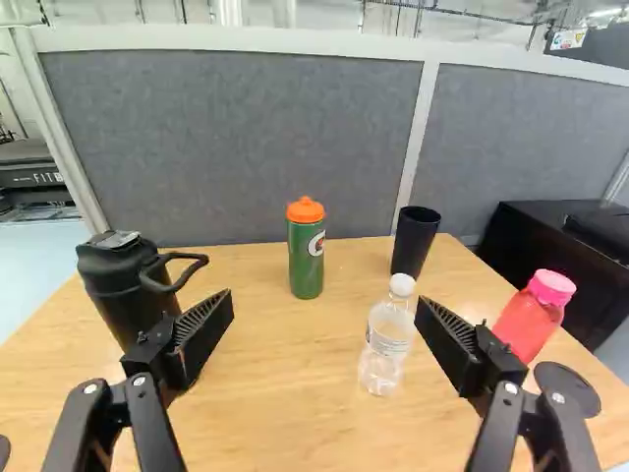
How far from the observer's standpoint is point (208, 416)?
327 mm

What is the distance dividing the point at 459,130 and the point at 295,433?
0.797 m

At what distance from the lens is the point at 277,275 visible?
59.2 centimetres

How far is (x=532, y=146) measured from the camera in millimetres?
720

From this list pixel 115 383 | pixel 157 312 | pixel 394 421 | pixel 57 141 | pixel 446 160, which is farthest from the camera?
pixel 446 160

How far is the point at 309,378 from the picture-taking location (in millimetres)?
377

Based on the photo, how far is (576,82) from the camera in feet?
2.085

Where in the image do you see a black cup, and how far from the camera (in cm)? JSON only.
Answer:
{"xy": [415, 241], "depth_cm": 51.2}

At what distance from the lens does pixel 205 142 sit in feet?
1.895

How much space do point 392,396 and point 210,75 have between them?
2.348 ft

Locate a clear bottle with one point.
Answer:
(387,339)

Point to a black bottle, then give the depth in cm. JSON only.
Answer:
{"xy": [128, 285], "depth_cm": 23.5}

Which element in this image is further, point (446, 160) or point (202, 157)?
point (446, 160)

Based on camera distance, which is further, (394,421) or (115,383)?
(115,383)

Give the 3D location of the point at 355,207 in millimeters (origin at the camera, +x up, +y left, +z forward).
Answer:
(119, -102, 738)

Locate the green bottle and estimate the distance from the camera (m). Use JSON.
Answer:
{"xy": [306, 258], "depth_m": 0.461}

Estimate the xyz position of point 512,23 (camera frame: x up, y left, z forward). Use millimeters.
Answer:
(4920, -4187, 4948)

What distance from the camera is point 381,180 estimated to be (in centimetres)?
70.3

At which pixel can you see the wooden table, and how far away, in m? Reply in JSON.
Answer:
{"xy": [285, 413], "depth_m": 0.333}

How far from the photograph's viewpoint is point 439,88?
59.6 cm

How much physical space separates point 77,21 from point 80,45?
19.522 feet

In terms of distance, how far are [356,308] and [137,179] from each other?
2.074ft

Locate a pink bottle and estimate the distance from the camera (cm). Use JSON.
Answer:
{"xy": [534, 315], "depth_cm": 33.9}
